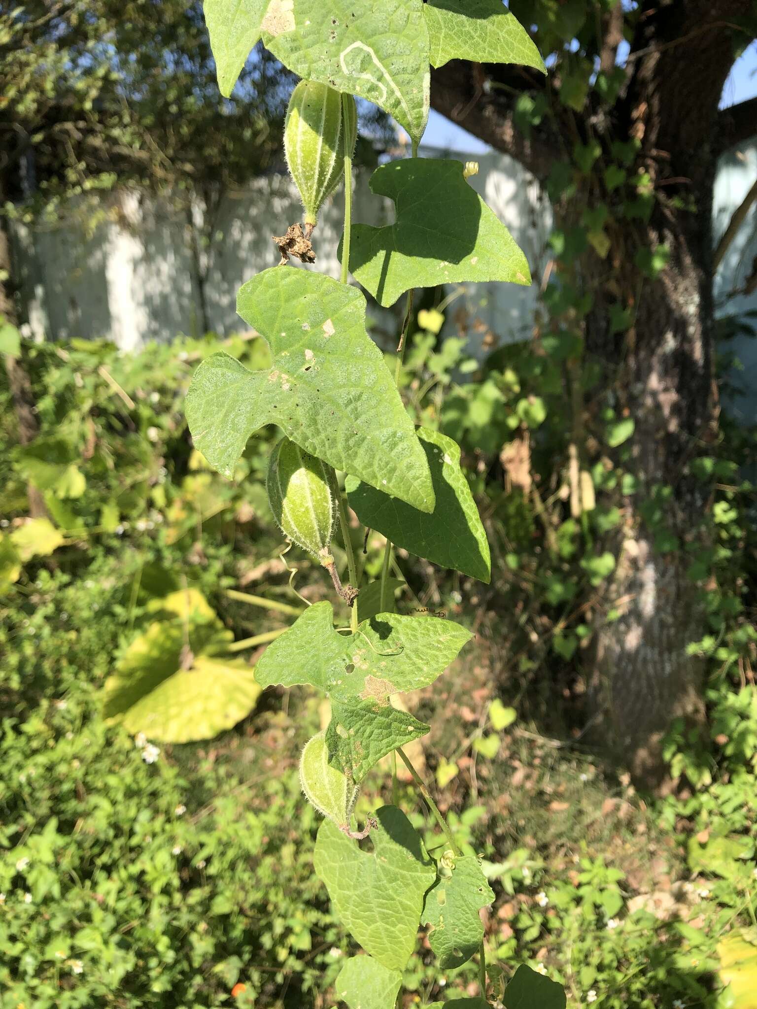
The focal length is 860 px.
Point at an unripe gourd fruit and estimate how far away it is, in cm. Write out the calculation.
Pixel: (318, 141)
Endpoints: (311, 229), (322, 84)
Size in the image = sqrt((322 - 311)^2 + (229 - 84)^2) = 145 px
Actual size: about 4.6 cm
Distance = focal length * actual size / size in the image = 860 * 4.6 / 145 = 27.3 cm
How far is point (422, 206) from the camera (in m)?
0.29
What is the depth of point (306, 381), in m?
0.24
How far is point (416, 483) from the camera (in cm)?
22.9
